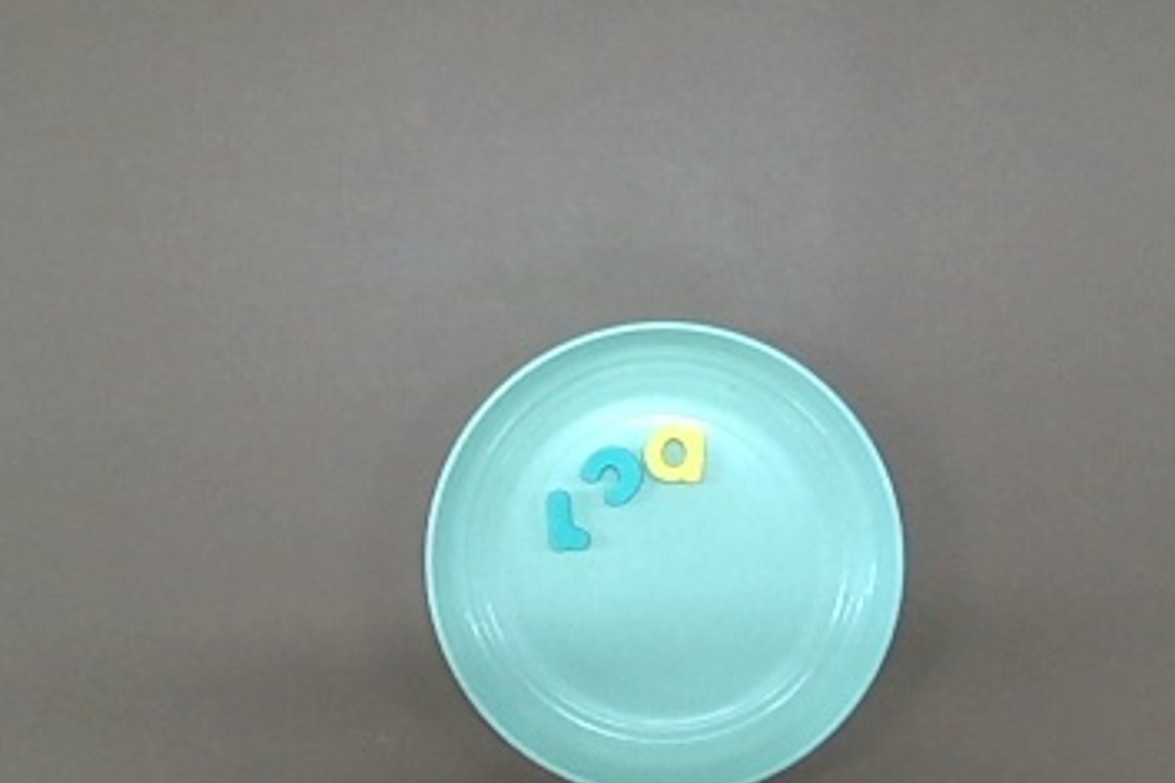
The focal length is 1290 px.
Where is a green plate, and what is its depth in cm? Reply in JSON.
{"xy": [665, 542], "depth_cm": 55.1}
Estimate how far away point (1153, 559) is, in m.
0.55
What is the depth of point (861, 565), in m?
0.54
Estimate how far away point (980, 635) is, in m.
0.55
